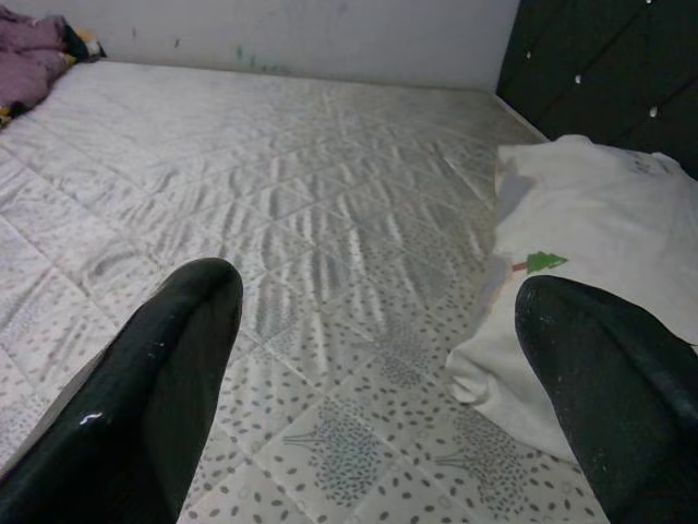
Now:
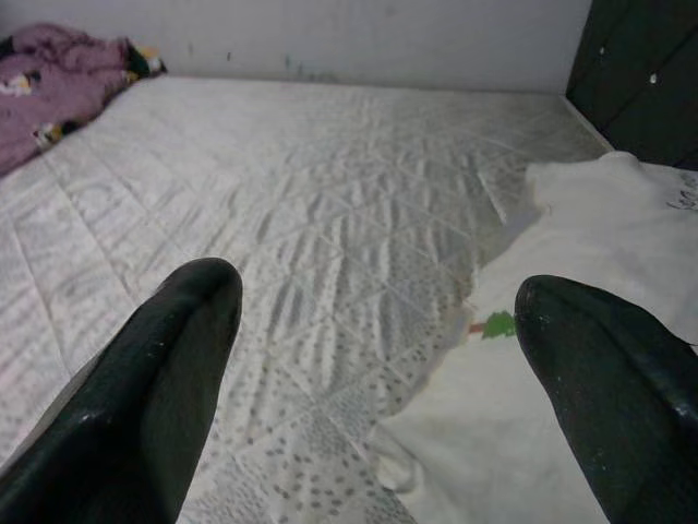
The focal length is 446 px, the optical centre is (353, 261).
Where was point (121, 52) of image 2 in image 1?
[58, 32]
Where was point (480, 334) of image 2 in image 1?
[524, 270]
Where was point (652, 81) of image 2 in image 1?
[577, 81]
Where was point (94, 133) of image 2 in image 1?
[48, 117]
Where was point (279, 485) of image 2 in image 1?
[377, 412]
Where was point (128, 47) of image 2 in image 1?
[65, 27]
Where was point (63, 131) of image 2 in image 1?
[11, 114]
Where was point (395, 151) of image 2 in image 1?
[368, 138]
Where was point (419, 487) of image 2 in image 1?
[493, 396]
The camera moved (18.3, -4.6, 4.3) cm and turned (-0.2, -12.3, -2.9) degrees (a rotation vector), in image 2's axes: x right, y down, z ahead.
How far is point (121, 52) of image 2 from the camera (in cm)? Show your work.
In image 1: (58, 32)
Lens distortion: small
Without the rotation = (58, 32) rotated by (0.2, 12.3, 2.9) degrees = (190, 43)
Shift in x = 190 - 121 = 69 px
Pixels from centre = 190 - 353 = -163 px
Depth = (focal length · move right - pixels from centre · move ahead) / shift = (446 · 18.3 - (-163) · 4.3) / 69 = (8161.8 - (-700.9)) / 69 = 8862.7 / 69 = 128.4 cm
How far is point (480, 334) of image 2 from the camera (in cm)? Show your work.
In image 1: (524, 270)
Lens distortion: small
Without the rotation = (524, 270) rotated by (0.2, 12.3, 2.9) degrees = (645, 282)
Shift in x = 645 - 480 = 165 px
Pixels from centre = 645 - 353 = 292 px
Depth = (focal length · move right - pixels from centre · move ahead) / shift = (446 · 18.3 - 292 · 4.3) / 165 = (8161.8 - 1255.6) / 165 = 6906.2 / 165 = 41.9 cm
